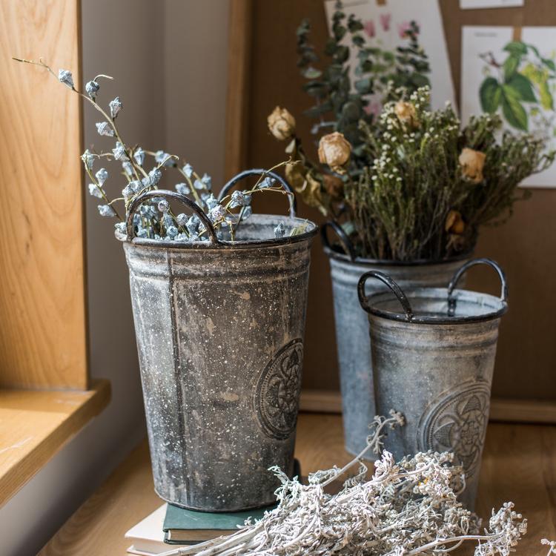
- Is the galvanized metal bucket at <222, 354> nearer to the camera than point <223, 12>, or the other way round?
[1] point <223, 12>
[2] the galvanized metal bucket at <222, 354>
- 2
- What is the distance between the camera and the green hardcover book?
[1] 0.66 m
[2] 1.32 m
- 2
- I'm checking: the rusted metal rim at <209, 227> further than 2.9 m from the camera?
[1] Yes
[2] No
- 2
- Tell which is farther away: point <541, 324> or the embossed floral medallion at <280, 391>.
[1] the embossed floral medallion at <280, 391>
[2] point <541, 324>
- 2
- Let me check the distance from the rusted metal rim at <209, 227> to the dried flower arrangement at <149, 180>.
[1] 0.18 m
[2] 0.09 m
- 2
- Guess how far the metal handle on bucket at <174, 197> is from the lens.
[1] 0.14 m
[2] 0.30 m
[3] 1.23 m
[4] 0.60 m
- 3
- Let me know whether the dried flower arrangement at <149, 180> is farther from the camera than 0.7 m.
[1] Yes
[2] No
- 1
